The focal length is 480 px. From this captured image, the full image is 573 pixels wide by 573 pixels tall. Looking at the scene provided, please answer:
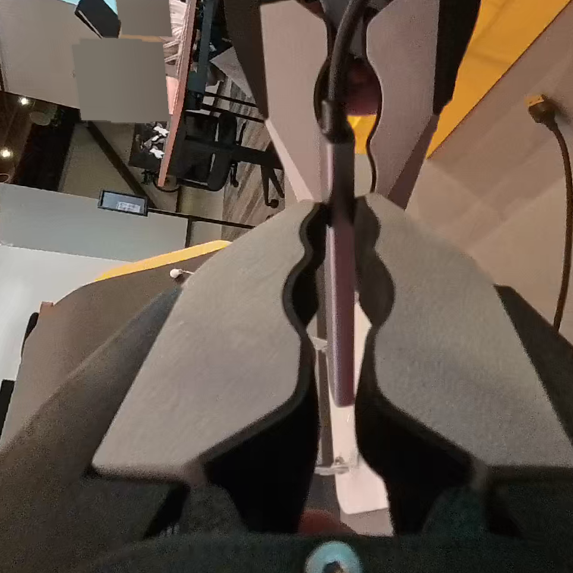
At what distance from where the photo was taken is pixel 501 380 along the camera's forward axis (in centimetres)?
7.3

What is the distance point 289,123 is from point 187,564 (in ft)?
0.483

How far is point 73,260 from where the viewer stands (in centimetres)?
503.4

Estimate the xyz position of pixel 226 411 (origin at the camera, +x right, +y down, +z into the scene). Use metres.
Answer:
(-0.008, 0.018, 0.073)

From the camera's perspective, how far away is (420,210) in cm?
48.5

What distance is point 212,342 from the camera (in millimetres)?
84

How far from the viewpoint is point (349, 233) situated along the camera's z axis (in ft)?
0.447

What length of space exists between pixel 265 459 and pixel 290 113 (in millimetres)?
132

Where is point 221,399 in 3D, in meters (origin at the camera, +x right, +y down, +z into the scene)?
(-0.009, 0.016, 0.075)

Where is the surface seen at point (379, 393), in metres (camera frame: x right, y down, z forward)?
(0.015, 0.016, 0.073)

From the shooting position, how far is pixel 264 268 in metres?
0.100

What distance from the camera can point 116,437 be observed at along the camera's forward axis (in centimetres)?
7.2

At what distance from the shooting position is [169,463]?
0.068m

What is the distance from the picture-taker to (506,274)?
360mm
